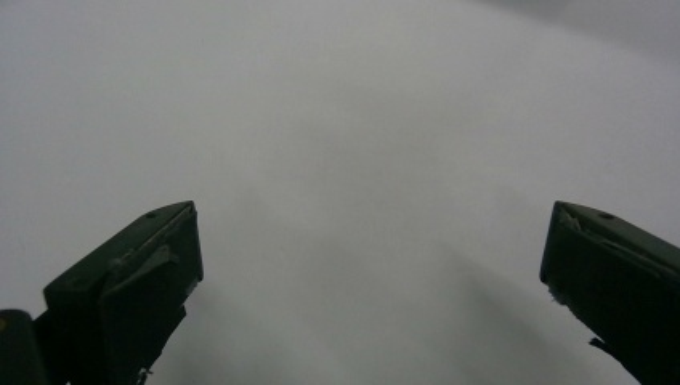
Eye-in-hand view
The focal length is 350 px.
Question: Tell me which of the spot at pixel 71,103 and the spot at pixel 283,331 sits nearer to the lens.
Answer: The spot at pixel 283,331 is in front.

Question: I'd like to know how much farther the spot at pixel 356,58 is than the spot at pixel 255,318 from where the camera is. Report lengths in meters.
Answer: Depth difference is 0.06 m.

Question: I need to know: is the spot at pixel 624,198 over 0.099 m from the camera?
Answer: Yep

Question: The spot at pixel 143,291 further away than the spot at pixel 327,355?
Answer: Nope

